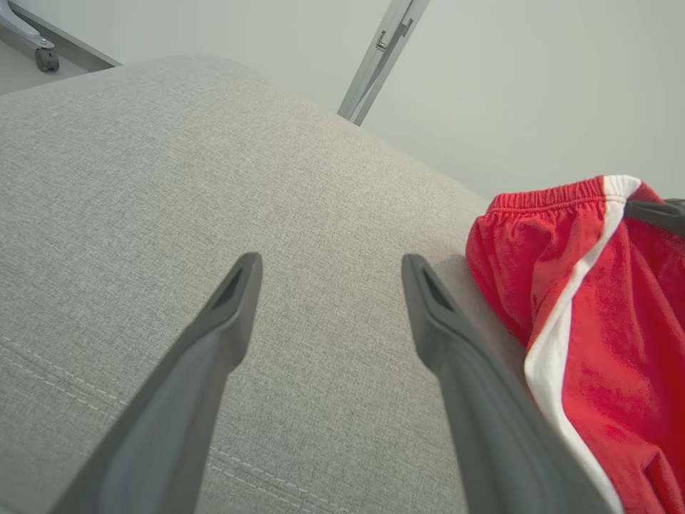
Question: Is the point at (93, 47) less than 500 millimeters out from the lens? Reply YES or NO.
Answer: NO.

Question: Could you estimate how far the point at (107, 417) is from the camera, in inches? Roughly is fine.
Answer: It's roughly 7 inches from the lens.

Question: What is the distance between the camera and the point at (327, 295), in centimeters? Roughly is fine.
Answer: That's 23 centimeters.

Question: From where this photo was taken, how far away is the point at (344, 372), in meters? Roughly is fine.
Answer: It's 0.21 meters away.

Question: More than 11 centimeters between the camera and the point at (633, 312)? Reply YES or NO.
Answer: YES.

